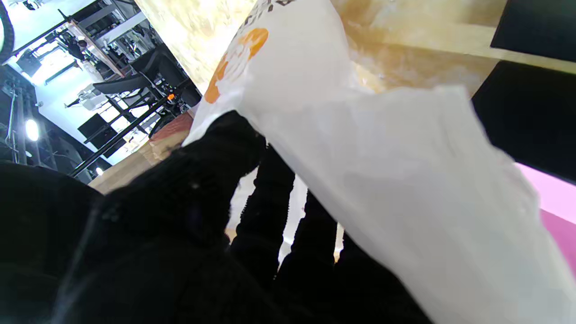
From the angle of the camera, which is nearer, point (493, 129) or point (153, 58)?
point (493, 129)

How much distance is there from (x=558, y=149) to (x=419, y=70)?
11.7 centimetres

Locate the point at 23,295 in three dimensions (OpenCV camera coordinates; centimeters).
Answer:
(-11.0, 5.5, 10.1)

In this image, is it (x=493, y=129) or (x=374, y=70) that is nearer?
(x=493, y=129)

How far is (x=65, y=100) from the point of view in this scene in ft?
11.747

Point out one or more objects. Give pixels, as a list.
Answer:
- bag [382,180]

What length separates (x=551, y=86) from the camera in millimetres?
136

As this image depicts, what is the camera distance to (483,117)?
0.449ft

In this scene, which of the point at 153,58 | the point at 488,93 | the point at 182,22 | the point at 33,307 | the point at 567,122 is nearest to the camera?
the point at 33,307

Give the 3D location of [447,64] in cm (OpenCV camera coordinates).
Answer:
(12.3, -7.7, 18.5)

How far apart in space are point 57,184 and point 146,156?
35.49 inches

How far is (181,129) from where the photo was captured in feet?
3.316

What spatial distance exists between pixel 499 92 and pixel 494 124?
0.027 metres

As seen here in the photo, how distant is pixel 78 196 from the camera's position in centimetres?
15.1

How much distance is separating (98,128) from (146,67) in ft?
5.504

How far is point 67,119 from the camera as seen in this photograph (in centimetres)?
367.4

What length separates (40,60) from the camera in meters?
3.417

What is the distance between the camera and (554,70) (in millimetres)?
141
